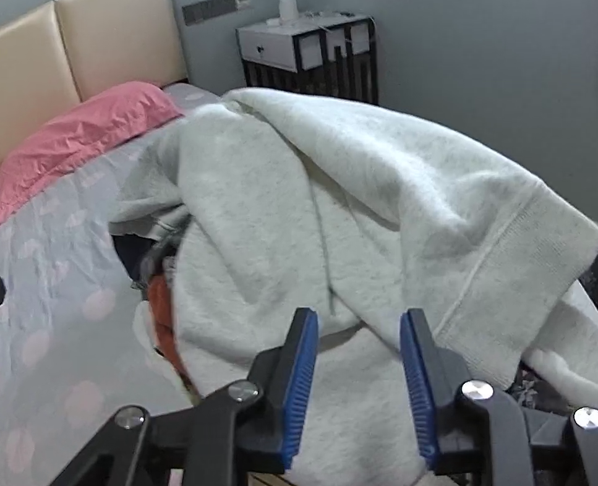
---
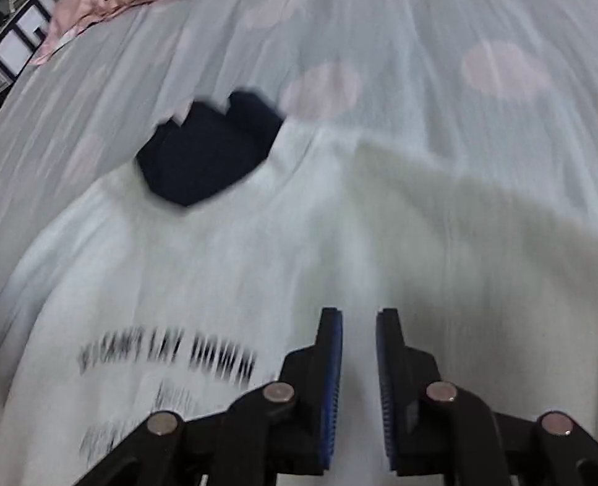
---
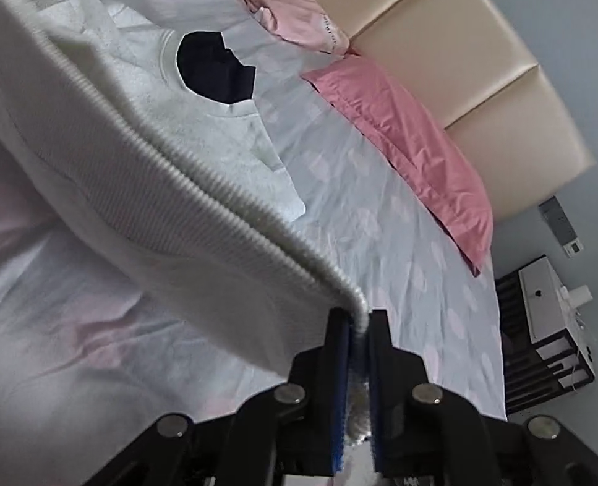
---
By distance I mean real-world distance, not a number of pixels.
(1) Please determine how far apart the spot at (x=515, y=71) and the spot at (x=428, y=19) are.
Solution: 350 mm
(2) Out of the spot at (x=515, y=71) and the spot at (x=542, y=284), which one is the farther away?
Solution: the spot at (x=542, y=284)
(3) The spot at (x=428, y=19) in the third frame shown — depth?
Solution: 1044 mm
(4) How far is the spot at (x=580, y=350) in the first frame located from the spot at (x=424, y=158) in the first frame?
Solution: 203 mm
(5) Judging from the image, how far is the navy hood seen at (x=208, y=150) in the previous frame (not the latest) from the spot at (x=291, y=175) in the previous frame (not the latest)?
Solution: 62 mm
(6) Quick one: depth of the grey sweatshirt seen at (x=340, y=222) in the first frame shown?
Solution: 243 mm
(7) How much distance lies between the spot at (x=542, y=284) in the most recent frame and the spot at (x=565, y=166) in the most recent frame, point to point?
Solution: 504 mm
